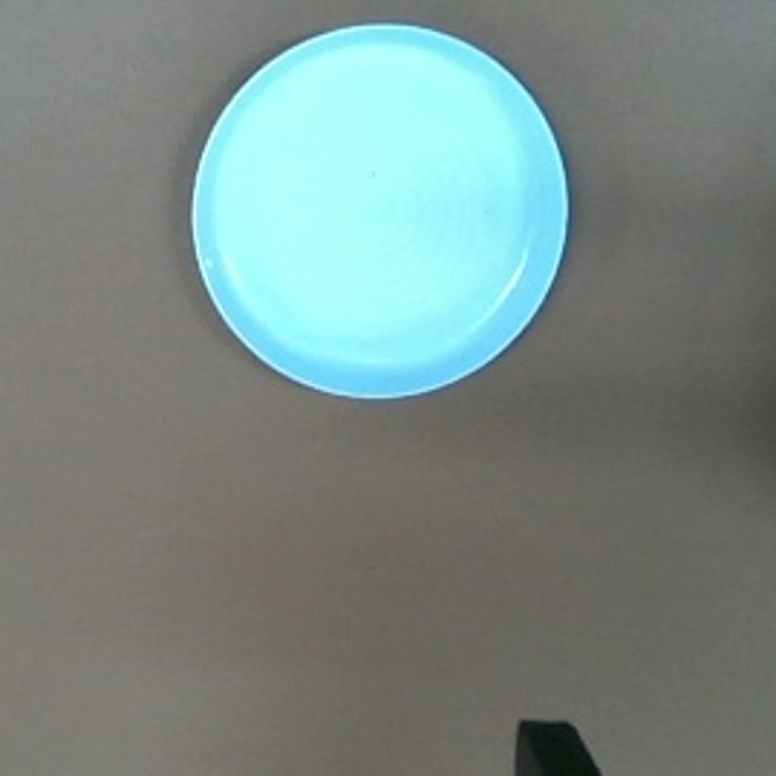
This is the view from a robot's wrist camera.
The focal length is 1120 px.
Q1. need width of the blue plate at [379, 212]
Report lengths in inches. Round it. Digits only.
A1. 7

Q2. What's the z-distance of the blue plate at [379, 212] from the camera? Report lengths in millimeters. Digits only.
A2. 567

